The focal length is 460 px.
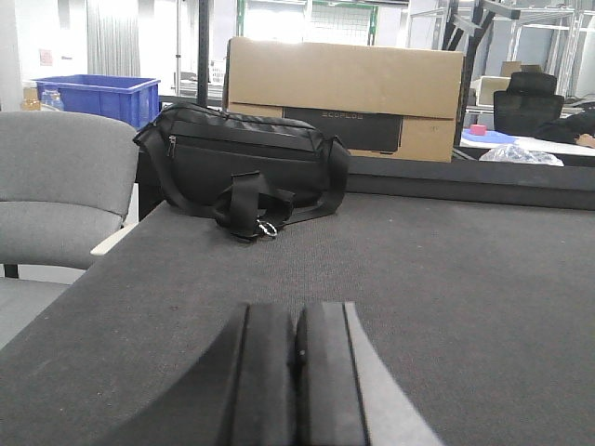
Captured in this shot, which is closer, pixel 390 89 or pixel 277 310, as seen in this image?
pixel 277 310

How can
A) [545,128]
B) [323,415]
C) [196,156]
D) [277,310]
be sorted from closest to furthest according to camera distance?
[323,415] → [277,310] → [196,156] → [545,128]

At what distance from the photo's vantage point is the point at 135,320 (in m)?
0.424

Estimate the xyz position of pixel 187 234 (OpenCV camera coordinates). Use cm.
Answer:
(-13.7, 4.5, 64.5)

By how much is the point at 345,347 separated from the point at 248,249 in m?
0.518

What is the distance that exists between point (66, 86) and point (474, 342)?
1355 millimetres

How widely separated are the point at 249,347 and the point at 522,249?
0.675 meters

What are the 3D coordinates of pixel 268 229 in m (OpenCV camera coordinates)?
(-0.024, 0.037, 0.652)

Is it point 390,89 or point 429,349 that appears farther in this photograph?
point 390,89

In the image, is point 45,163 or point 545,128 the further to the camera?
point 545,128

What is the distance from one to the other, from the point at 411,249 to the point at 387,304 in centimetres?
18.0

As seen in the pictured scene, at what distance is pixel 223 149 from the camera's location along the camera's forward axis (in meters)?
0.749

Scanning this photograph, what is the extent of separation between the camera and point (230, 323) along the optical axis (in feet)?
0.328

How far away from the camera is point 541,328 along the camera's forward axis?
0.449 metres

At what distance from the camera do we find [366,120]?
89.5 centimetres

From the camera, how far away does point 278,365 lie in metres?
0.085

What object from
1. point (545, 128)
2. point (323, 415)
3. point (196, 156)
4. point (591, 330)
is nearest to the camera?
point (323, 415)

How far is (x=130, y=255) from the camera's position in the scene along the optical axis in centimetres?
56.8

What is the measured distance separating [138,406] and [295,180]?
0.500 metres

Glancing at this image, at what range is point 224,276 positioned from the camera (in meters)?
0.522

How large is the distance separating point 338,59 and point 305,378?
2.803 ft

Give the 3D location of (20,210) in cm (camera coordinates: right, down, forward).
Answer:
(-66.5, 1.9, 116.7)

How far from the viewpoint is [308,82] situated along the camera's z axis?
0.882 m
